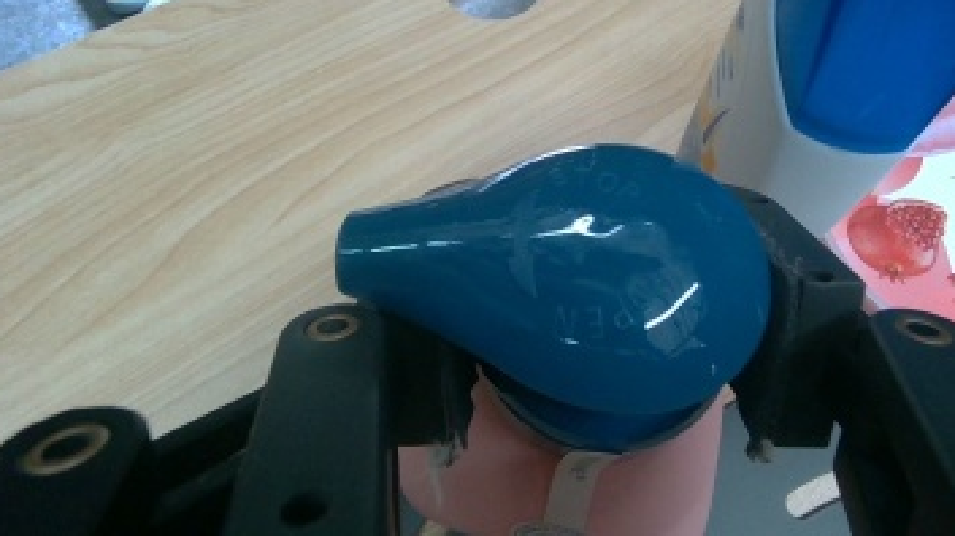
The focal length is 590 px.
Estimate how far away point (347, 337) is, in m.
0.073
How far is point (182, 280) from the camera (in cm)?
21.9
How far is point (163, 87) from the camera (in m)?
0.262
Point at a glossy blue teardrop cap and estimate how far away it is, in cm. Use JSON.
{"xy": [580, 263], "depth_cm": 7.4}
